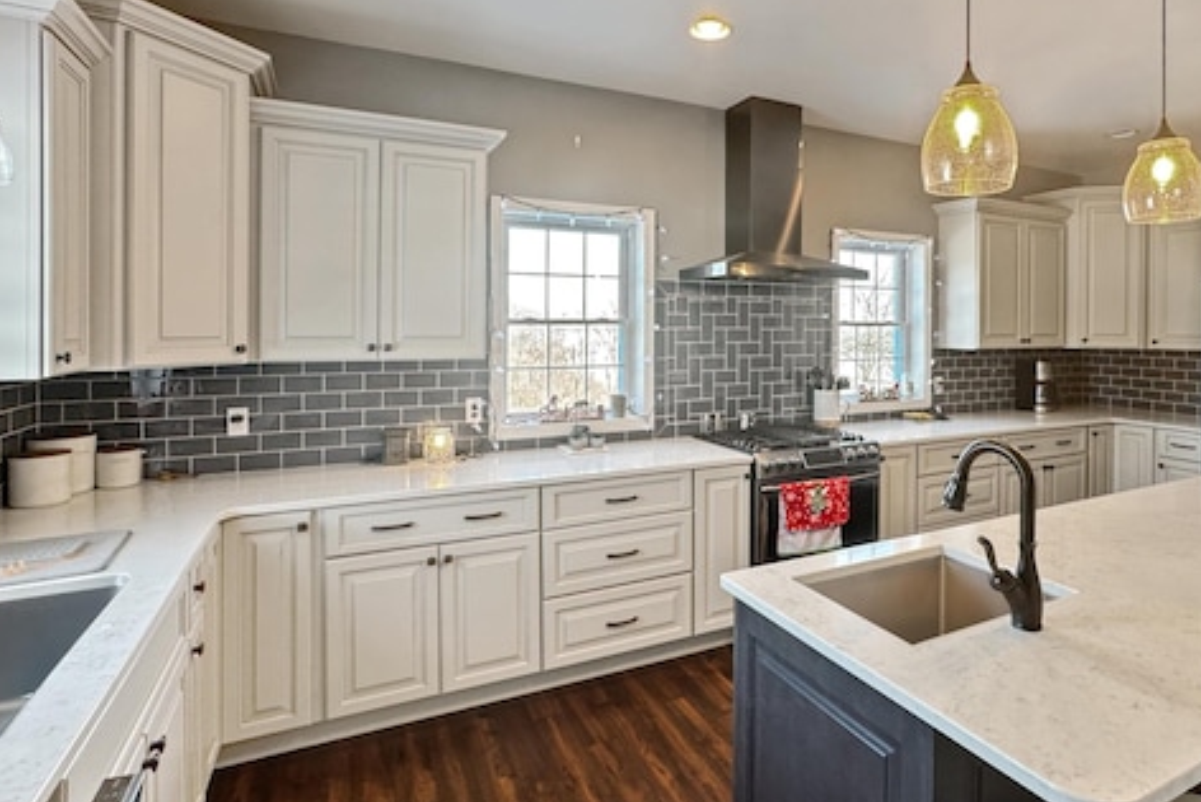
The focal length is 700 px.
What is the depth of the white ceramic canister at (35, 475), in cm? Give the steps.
Edge pixels: (6, 479), (71, 479)
Real size ≈ 20.0 cm
Apparent size = 71 - 6 = 65 px
Distance = focal length · real size / apparent size = 700 · 20.0 / 65 = 215.4 cm
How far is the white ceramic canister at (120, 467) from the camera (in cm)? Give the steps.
Edge pixels: (95, 467), (143, 467)
Real size ≈ 16.7 cm
Apparent size = 143 - 95 = 48 px
Distance = focal length · real size / apparent size = 700 · 16.7 / 48 = 243.5 cm
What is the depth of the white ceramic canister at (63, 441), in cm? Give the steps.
Edge pixels: (26, 447), (97, 447)
Real size ≈ 23.9 cm
Apparent size = 97 - 26 = 71 px
Distance = focal length · real size / apparent size = 700 · 23.9 / 71 = 235.6 cm
